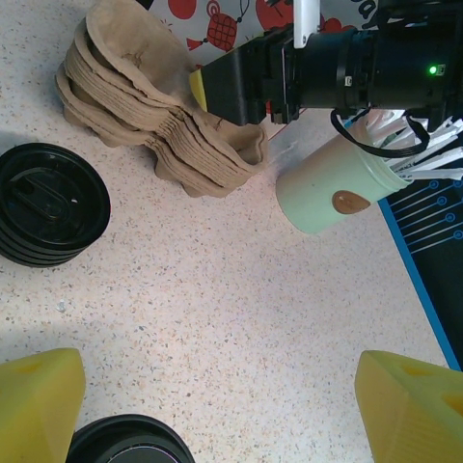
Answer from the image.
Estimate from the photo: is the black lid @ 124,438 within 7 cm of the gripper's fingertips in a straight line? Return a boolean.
False
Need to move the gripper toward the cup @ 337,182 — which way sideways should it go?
right
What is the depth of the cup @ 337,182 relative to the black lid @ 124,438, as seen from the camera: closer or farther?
farther
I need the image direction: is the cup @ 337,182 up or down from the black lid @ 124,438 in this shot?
up
